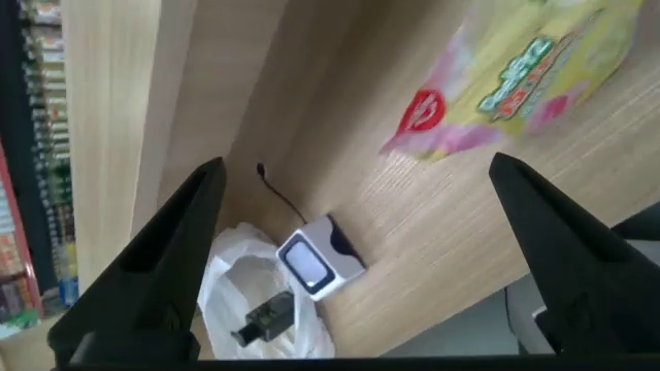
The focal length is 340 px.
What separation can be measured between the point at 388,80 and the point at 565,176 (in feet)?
0.711

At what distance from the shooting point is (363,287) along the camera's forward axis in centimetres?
51.9

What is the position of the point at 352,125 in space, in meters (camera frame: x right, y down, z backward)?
(0.035, -0.080, -0.469)

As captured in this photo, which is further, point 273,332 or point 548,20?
point 273,332

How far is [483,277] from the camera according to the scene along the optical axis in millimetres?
381

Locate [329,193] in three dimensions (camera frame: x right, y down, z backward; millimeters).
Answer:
(4, 17, -529)

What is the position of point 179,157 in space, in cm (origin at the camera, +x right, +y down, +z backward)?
(-24.5, -4.2, -56.0)

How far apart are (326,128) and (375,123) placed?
93 mm

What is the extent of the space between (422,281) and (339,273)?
0.375ft

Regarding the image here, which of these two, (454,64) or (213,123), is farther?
(213,123)

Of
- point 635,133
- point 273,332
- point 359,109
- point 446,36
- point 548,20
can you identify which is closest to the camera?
point 548,20

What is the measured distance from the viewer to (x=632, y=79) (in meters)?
0.262

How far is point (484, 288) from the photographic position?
1.254 feet

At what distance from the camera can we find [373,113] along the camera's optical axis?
43.9 cm

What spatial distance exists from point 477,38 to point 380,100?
0.263 metres

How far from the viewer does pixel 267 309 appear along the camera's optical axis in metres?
0.616

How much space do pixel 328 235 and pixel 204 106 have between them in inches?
10.66

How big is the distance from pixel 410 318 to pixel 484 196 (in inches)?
8.31

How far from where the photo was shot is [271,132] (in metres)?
0.605

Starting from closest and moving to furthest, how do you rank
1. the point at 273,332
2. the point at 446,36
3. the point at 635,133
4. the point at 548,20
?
the point at 548,20 < the point at 635,133 < the point at 446,36 < the point at 273,332

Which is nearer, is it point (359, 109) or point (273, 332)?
point (359, 109)

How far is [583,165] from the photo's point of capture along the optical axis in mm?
295

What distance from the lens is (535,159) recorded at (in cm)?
32.0
